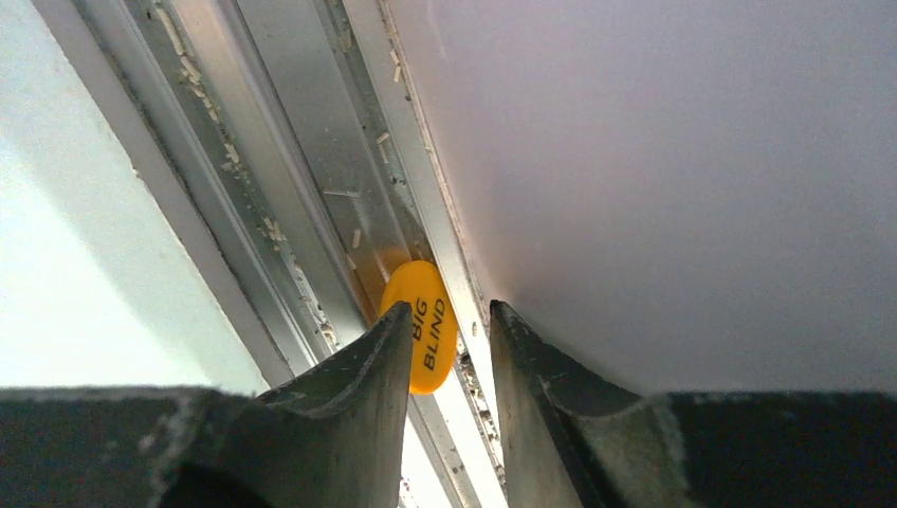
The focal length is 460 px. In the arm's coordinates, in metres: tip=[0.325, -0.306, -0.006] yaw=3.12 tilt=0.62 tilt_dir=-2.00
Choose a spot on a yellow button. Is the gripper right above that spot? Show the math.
Yellow button: pixel (416, 286)
Spot straight below the gripper: (433, 281)
Gap right in the image ≈ -0.008 m
Gap up in the image ≈ 0.001 m
Image right, in the arm's axes = (cos(yaw), sin(yaw)) = (cos(3.12), sin(3.12)) = (-1.000, 0.022)
Image up, in the arm's axes = (-sin(yaw), cos(yaw)) = (-0.022, -1.000)
Move = gap right × image right + gap up × image up = -0.008 × (-1.000, 0.022) + 0.001 × (-0.022, -1.000) = (0.008, -0.001) m
Goal = tip + move = (0.325, -0.306) + (0.008, -0.001) = (0.333, -0.307) m
Length of the move = √(0.008² + (-0.001)²) = 0.008 m
Lined up (within 0.02 m)? 0.008 < 0.02, so yes
